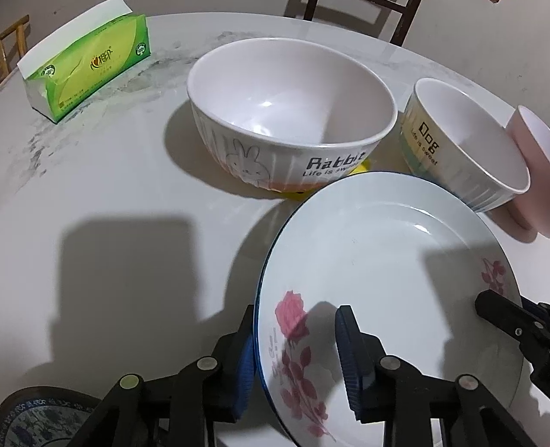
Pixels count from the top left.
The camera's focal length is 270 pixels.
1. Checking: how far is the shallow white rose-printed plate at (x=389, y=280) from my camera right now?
13.9 cm.
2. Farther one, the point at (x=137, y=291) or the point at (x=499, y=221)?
The point at (x=499, y=221).
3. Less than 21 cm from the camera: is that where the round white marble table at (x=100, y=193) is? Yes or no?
Yes.
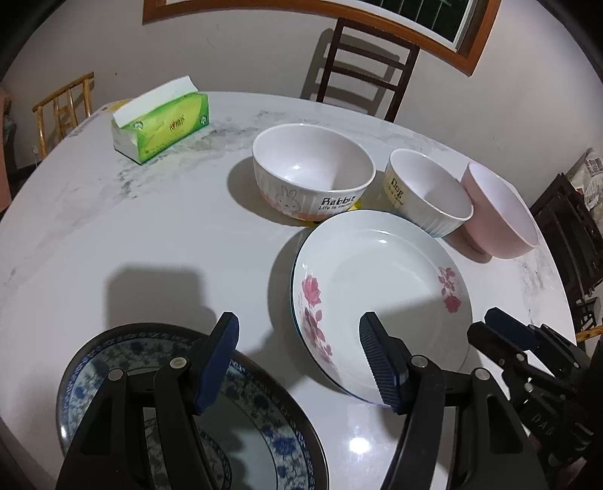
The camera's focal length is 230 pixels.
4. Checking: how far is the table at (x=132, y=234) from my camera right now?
18.5 cm.
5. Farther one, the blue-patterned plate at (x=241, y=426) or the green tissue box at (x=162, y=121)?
The green tissue box.
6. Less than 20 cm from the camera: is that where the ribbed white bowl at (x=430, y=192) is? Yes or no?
No.
